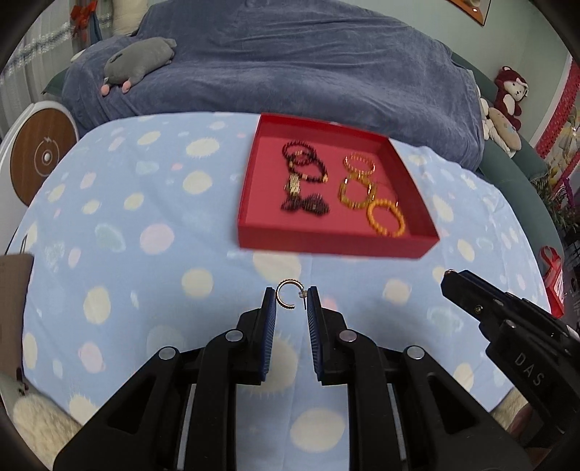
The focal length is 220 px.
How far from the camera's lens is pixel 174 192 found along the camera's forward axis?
0.277m

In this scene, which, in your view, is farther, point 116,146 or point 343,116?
point 343,116

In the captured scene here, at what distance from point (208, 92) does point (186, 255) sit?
0.766 metres

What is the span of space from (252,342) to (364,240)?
0.180 metres

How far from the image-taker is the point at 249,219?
0.880 ft

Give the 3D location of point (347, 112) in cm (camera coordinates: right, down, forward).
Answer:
(22.9, -49.5, 78.1)

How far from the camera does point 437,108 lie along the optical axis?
0.894 meters

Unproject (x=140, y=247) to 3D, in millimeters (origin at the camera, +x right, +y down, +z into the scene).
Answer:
(-179, 15, 222)

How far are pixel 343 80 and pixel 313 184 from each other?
0.843m

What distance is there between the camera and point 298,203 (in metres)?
0.287

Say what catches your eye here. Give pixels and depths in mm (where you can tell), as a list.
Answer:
- grey plush toy (141, 60)
- red tray (337, 245): 236 mm
- blue blanket (308, 65): 869 mm
- small gold hoop earring (286, 298)

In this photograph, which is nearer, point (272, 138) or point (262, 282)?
point (262, 282)

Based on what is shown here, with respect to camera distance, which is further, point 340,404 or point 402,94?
point 402,94

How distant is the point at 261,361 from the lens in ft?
0.226

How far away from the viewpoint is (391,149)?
355 millimetres

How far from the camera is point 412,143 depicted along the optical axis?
0.855m

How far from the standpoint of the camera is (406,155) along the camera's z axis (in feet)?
1.443

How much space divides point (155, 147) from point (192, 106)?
21.02 inches
